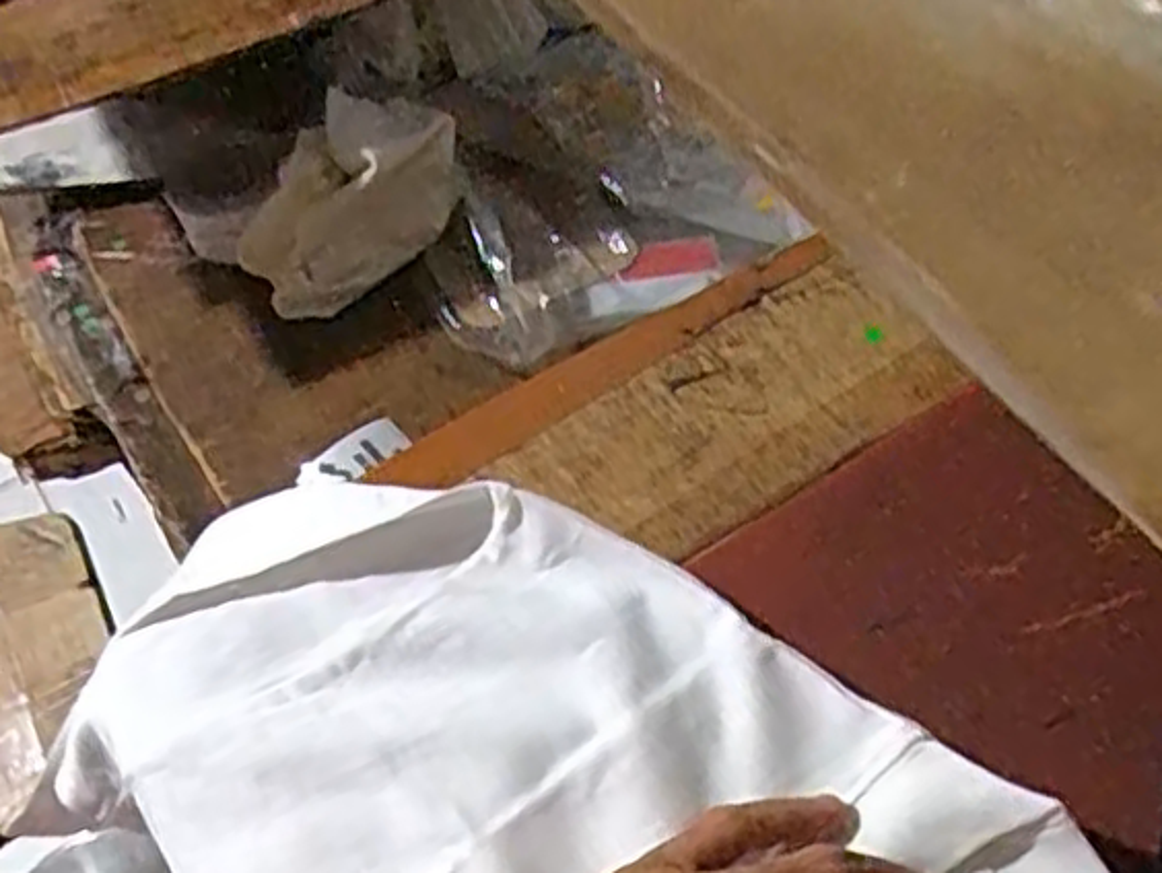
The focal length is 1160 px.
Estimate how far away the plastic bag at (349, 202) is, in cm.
67.5
